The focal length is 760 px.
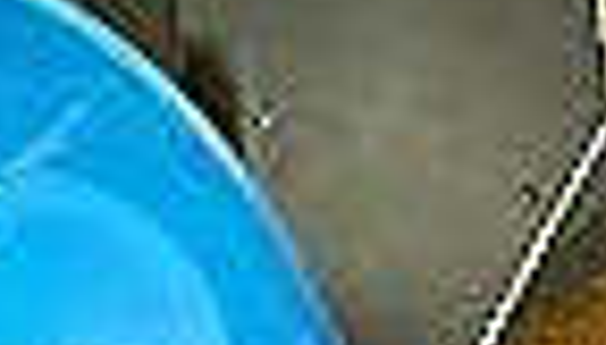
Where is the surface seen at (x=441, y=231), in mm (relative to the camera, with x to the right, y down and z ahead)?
(70, 30, 409)

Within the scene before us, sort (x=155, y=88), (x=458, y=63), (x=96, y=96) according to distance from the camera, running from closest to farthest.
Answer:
(x=155, y=88), (x=96, y=96), (x=458, y=63)

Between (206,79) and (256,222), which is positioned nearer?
(256,222)

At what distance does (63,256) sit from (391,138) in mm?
275

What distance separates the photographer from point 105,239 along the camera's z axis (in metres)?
0.167

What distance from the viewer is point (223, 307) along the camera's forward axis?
0.514ft

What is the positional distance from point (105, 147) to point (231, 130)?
284 mm

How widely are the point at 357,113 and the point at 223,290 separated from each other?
28.2cm

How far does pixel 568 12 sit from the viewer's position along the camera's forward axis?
41.8cm

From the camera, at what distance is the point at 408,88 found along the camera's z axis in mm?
426

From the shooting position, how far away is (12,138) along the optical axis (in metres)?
0.158

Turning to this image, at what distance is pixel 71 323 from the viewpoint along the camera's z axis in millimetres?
170

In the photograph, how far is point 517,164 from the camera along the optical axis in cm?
41.0

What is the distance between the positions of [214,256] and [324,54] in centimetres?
29.8

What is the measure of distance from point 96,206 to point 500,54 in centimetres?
30.3

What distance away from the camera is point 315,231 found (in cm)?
41.9

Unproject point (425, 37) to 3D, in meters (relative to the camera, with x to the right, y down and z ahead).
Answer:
(0.066, -0.074, 0.428)

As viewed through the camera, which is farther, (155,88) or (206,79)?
(206,79)

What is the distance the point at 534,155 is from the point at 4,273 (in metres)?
0.303

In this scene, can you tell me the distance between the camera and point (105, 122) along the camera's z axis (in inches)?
5.62

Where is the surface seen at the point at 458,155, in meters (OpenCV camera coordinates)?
(0.080, -0.009, 0.416)

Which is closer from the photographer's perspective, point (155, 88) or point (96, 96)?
point (155, 88)

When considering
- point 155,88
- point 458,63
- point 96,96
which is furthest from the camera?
point 458,63
